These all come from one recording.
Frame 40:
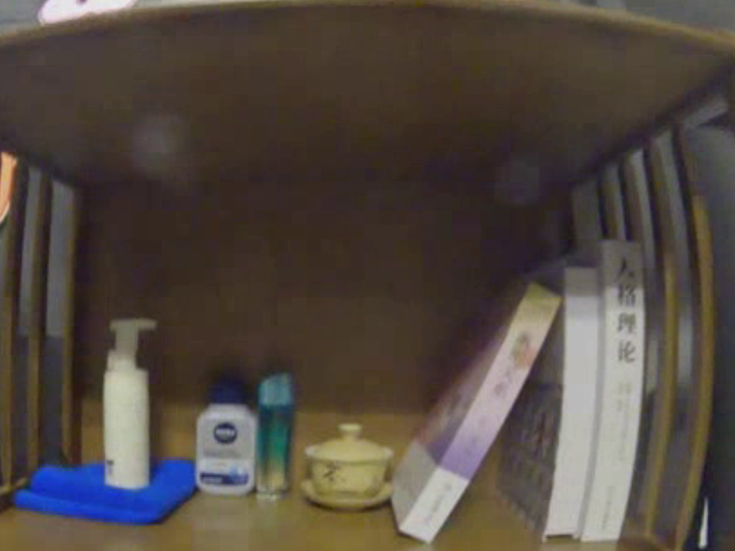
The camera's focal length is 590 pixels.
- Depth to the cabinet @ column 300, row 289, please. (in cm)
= 58.4
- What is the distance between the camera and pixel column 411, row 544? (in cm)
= 40.7
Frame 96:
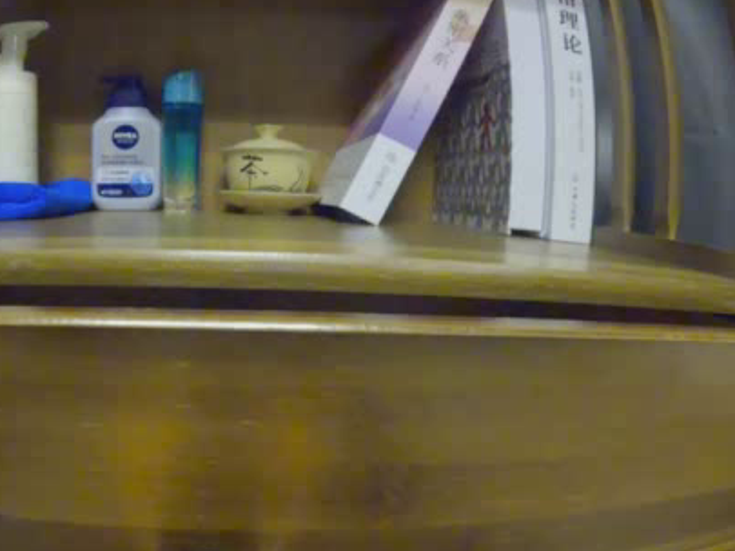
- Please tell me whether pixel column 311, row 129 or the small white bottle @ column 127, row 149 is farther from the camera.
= pixel column 311, row 129
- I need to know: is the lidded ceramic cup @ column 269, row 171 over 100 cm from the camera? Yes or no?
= No.
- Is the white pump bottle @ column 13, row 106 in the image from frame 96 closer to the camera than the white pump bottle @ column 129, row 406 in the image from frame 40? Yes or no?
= Yes.
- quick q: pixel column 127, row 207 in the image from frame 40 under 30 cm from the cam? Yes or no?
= No.
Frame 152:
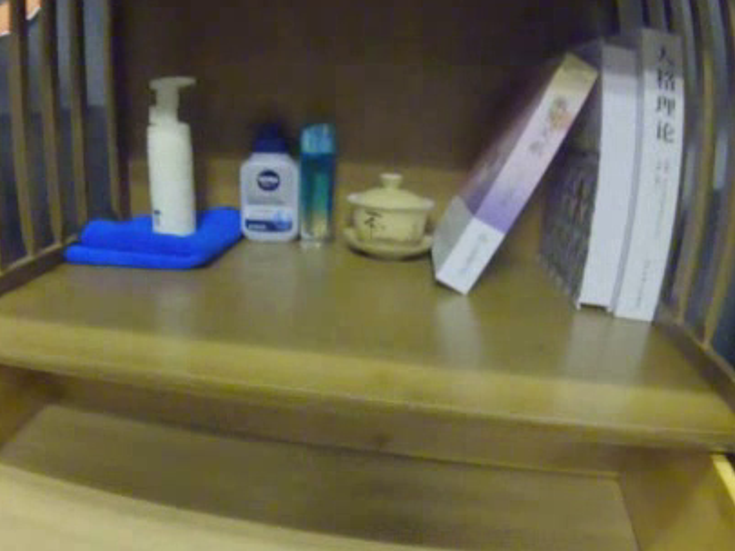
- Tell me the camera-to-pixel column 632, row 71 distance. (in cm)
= 39.3
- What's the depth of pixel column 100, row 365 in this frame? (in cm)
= 30.0
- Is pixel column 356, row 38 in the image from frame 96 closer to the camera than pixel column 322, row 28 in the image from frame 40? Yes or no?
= No.
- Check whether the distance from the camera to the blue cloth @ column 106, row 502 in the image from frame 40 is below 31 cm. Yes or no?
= No.
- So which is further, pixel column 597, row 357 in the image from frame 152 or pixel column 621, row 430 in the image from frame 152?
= pixel column 597, row 357 in the image from frame 152
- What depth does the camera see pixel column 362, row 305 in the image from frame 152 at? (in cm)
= 42.8
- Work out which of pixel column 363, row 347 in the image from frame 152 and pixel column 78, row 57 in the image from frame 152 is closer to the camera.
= pixel column 363, row 347 in the image from frame 152
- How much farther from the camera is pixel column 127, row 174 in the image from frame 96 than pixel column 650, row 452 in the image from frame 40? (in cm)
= 6.8
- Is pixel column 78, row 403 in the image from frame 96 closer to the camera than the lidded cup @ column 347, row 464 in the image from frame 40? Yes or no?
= Yes.
